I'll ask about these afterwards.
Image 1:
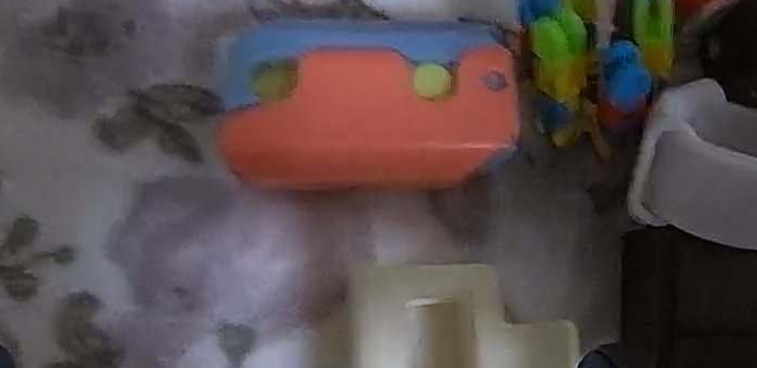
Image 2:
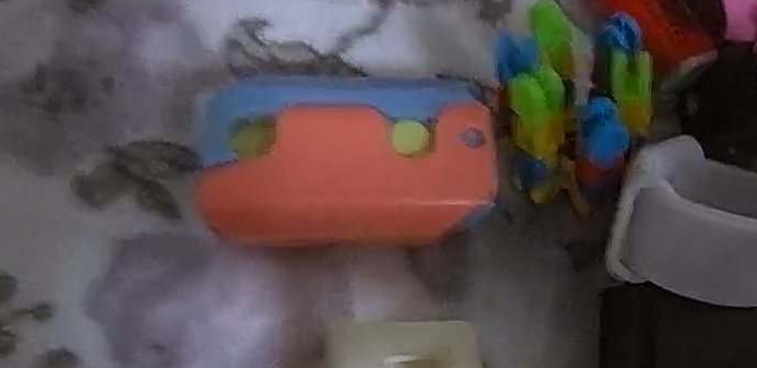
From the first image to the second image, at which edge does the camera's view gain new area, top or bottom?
top
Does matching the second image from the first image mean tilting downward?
no
